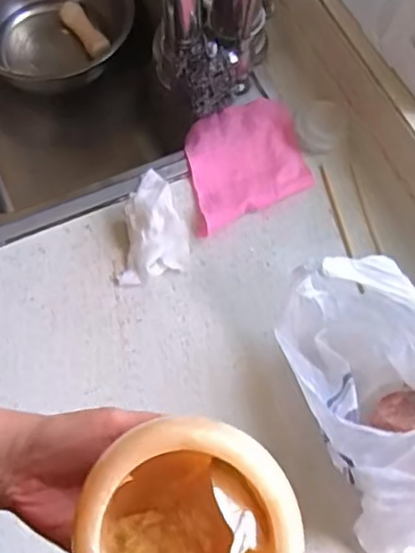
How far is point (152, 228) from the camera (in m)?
0.677
